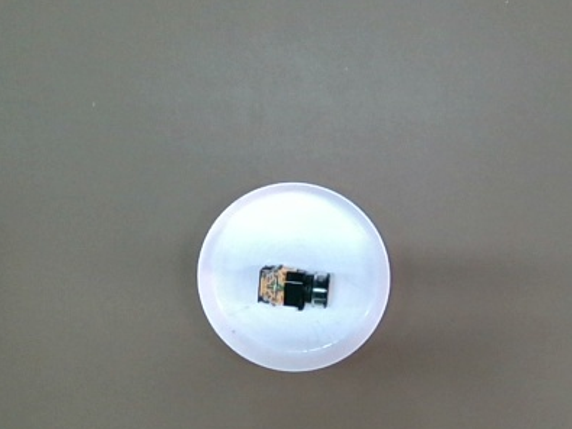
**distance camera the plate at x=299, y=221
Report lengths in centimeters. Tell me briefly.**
About 55.0 cm.

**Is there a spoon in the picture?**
No, there isn't.

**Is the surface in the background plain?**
Yes, it is a plain grey-brown surface.

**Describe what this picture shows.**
A small black and orange object with a shiny rounded end sits on a round white dish on a plain grey-brown surface.

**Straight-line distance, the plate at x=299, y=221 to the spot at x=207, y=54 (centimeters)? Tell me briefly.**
I'd say 17.7 cm.

